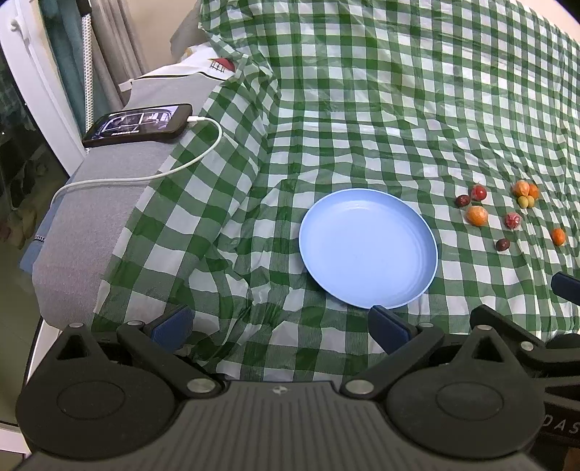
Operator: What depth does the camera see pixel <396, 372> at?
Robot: Approx. 63 mm.
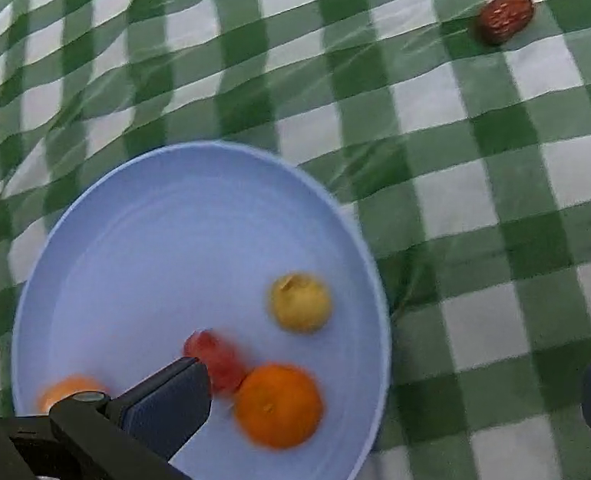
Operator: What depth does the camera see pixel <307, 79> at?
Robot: Approx. 292 mm.
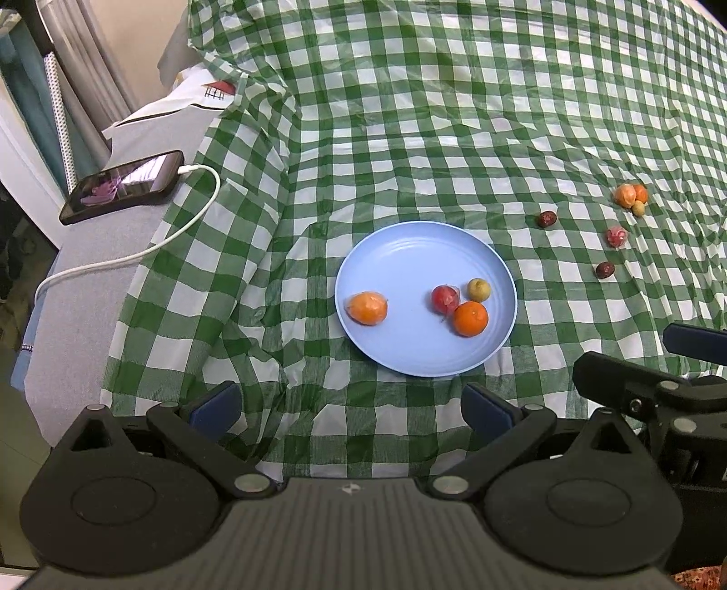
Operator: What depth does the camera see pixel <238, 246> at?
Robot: Approx. 351 mm.
